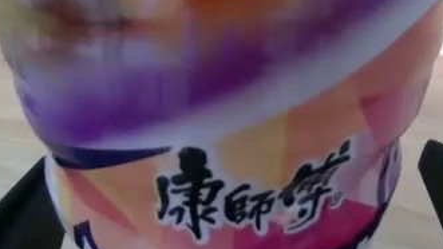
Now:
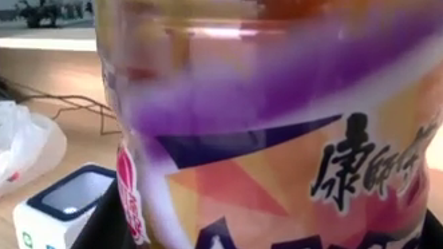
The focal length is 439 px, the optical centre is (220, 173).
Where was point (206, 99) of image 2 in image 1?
moved
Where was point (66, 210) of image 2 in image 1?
out of view
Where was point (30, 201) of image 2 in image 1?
out of view
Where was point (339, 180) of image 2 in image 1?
on the gripper
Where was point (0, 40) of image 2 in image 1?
out of view
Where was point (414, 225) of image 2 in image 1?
on the gripper
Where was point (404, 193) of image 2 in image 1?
on the gripper
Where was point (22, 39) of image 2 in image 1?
out of view
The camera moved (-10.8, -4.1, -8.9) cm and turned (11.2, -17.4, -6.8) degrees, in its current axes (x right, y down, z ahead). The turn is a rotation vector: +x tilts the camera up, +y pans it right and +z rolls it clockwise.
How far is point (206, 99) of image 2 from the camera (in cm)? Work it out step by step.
Same point in image 1: it moved, so can't triangulate
Depth ≈ 6.2 cm
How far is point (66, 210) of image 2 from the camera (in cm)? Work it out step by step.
Same point in image 1: out of view, so can't triangulate
Depth ≈ 42.1 cm
